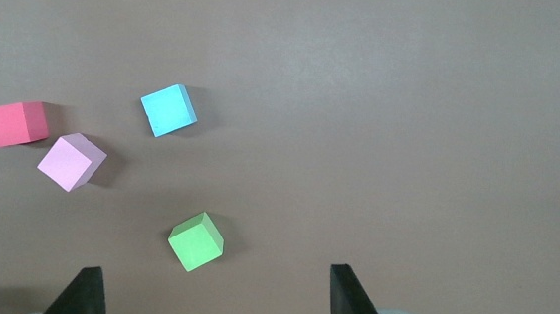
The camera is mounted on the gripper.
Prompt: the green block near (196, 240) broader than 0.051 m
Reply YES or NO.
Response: YES

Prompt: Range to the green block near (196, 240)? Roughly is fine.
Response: I'd estimate 57 cm.

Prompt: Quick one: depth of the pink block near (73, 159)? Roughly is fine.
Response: Roughly 56 cm.

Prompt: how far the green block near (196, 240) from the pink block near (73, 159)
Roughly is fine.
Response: Straight line: 22 cm.

